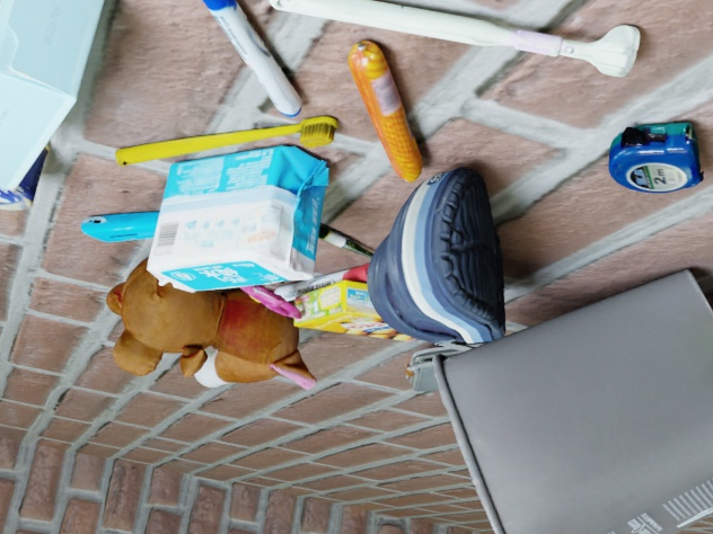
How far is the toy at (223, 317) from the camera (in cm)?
101.6
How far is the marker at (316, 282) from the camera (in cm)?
97.0
